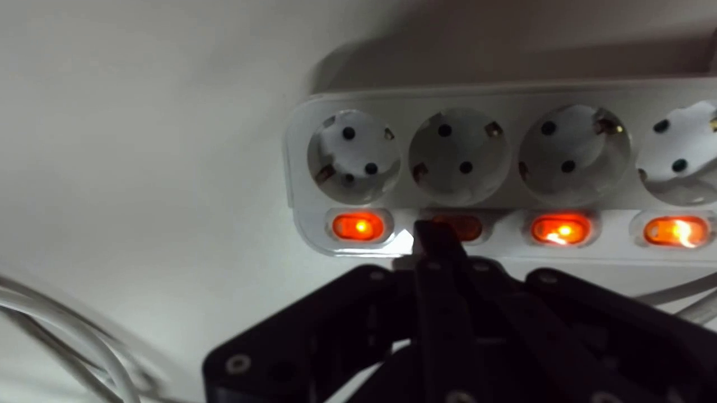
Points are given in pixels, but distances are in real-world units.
A straight line from point x=399, y=247 to point x=145, y=230 would be 0.151 m long.
The photo places the end switch located at x=358, y=225 at a depth of 0.180 m.
From the camera's viewpoint, the farther of point x=399, y=247 and point x=145, y=230 is point x=145, y=230.
Of point x=68, y=233 and point x=443, y=80, the camera is closer to point x=443, y=80.
Point x=540, y=74 has a depth from the camera of 0.186 m.
The range offset of point x=224, y=106 beyond point x=439, y=130 is 0.032 m.
